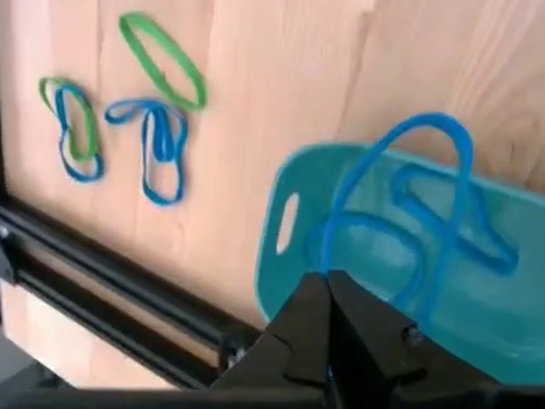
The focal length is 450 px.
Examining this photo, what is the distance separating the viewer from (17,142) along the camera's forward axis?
0.390 m

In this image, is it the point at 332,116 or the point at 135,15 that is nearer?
the point at 332,116

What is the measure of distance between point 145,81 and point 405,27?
170mm

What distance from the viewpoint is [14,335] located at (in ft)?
1.634

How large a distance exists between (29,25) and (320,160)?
0.264m

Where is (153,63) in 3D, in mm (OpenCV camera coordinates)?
(-76, -90, 291)

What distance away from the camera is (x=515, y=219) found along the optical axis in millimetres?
207

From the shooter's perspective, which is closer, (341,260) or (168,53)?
(341,260)

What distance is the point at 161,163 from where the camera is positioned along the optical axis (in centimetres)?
31.3

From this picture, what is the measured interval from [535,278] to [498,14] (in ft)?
0.397

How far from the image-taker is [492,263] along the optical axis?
217 millimetres

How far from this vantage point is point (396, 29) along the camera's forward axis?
0.214 m

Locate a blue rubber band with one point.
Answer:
(423, 175)

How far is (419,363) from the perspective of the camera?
0.204ft

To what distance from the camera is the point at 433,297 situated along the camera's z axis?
23.8cm

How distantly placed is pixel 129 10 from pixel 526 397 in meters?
0.309

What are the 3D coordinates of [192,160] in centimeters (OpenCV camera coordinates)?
(-5.3, -2.9, 29.9)
